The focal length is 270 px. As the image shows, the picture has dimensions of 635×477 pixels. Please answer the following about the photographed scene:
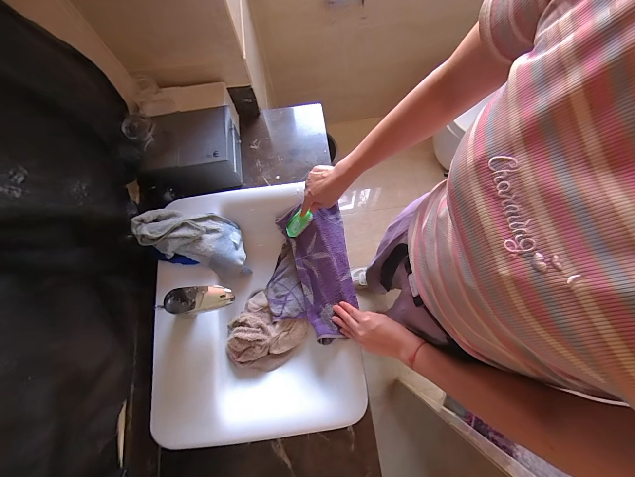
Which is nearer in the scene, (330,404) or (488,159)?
(488,159)

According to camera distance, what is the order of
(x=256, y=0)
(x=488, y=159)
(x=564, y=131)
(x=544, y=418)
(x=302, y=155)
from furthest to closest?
(x=256, y=0) → (x=302, y=155) → (x=544, y=418) → (x=488, y=159) → (x=564, y=131)

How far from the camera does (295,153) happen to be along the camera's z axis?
810mm

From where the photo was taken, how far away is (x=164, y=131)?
66.4 centimetres

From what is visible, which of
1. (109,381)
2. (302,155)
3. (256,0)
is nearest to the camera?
(109,381)

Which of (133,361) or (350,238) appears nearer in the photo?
(133,361)

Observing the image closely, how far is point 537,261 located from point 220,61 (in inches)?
30.50

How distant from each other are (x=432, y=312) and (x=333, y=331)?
24.2 centimetres

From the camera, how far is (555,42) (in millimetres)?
186

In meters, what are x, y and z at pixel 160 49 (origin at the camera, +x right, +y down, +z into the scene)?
(-0.367, -0.443, 0.637)

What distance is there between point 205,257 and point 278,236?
0.682 feet

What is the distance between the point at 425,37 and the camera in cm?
111.7

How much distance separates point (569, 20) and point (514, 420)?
37.8 cm

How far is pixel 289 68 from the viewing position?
1.18 m

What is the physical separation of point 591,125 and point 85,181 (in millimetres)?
624

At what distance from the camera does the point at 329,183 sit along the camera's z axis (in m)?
0.53

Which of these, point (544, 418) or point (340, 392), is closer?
point (544, 418)

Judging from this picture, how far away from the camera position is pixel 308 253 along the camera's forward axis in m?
0.65

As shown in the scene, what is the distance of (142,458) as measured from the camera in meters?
0.57

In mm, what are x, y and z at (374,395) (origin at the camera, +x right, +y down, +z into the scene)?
(258, 709, 1227)

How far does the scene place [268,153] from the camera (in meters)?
0.81

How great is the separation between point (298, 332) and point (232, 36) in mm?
714

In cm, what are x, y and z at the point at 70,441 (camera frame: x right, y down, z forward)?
(-39.1, 32.1, 43.0)
